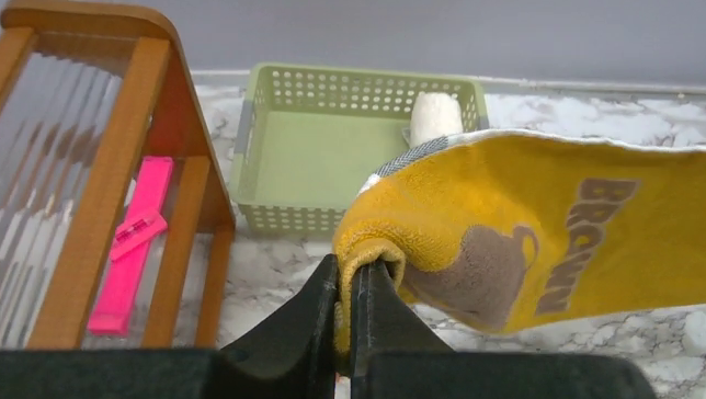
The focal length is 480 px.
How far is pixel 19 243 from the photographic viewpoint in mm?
353

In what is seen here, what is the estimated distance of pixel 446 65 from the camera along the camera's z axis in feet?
2.344

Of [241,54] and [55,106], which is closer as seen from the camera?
[55,106]

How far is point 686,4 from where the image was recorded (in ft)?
2.068

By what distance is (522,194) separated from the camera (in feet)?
0.593

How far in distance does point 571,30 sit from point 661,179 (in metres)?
0.566

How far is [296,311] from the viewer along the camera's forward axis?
97 millimetres

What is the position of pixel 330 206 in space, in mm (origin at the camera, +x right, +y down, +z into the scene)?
(-23, 8, 509)

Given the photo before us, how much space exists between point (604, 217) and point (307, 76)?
0.487 meters

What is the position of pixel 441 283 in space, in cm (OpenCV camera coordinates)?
(3.1, 2.9, 16.5)

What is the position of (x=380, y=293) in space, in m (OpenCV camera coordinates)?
(0.006, 0.021, 0.107)

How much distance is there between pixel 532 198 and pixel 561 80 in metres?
0.644

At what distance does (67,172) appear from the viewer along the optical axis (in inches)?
14.03

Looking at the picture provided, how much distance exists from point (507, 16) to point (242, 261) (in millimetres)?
475

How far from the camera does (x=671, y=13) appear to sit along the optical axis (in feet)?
2.105

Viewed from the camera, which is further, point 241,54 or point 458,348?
point 241,54

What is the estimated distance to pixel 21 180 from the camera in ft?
1.094

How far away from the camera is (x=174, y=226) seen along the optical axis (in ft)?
1.302

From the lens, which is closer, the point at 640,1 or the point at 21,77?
the point at 21,77

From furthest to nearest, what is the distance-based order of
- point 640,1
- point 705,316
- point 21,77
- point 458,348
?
point 640,1
point 705,316
point 458,348
point 21,77

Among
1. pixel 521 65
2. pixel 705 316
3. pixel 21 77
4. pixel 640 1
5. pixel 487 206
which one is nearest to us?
pixel 487 206

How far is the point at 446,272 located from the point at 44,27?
0.308 metres

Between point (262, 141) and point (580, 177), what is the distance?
0.506 meters
